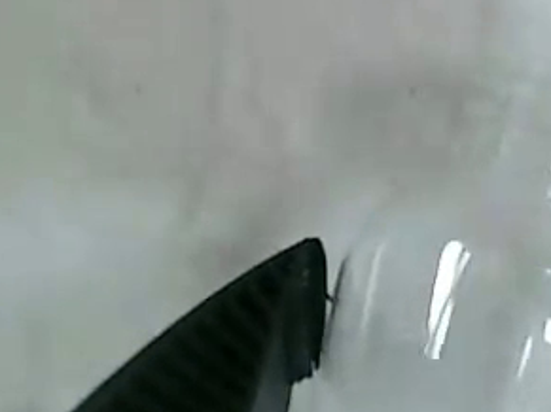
point (300,339) further from lens than point (67,193)
No
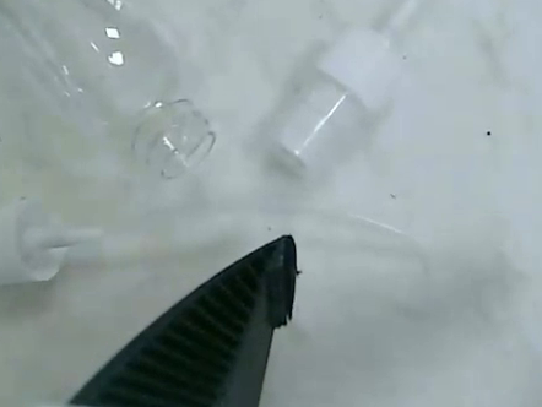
the uncapped bottle at (60,27) further from lens than point (541,95)
Yes
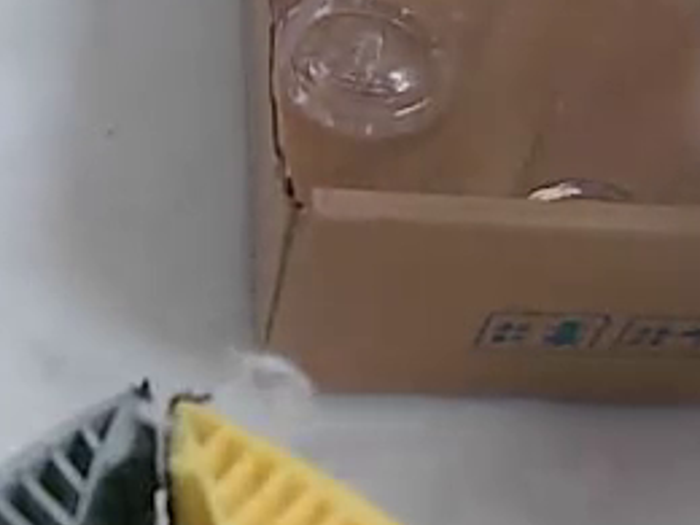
point (375,122) further from lens than point (421,496)
Yes
